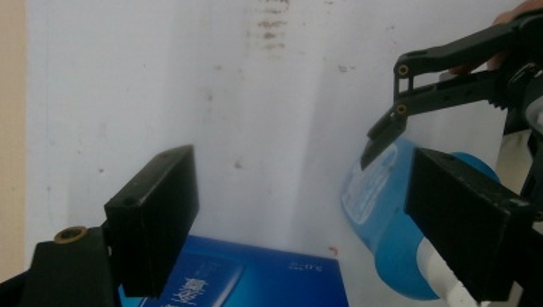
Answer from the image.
Distance from camera: which is greater, pixel [153, 209] or pixel [350, 54]? pixel [350, 54]
Pixel [426, 55] — depth? 15.7 centimetres
How far away does pixel [92, 133] sit from the point where this was shot? 33.5 centimetres
What distance is pixel [41, 71] from the camera at? 33.3 centimetres
i need the depth for pixel [212, 148] 32.4 centimetres
Depth reading at pixel [103, 195]? 34.2 centimetres
